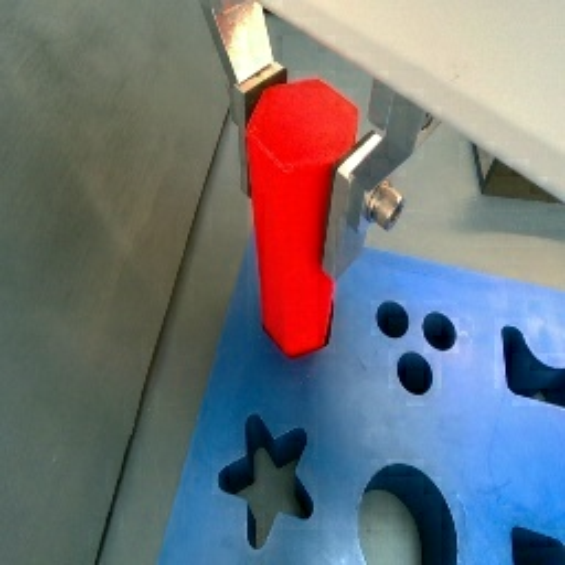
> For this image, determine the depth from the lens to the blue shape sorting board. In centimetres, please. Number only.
18.3
